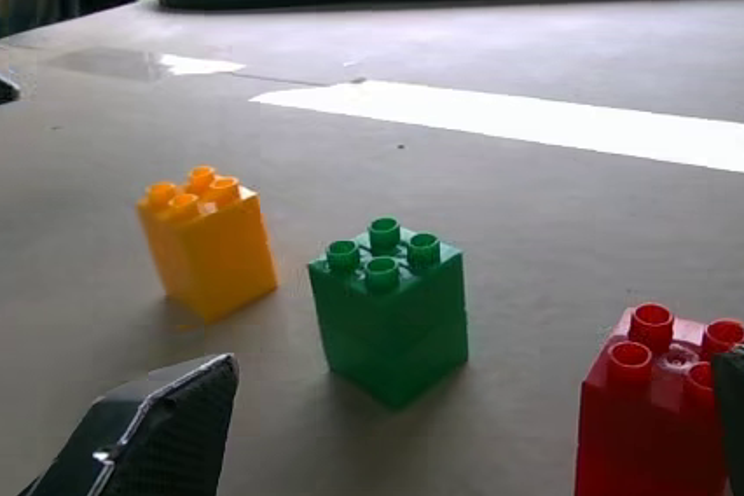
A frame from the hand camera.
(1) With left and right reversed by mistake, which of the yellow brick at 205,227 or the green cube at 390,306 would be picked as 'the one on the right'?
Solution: The yellow brick.
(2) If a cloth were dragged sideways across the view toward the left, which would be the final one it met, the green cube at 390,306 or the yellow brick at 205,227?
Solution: The yellow brick.
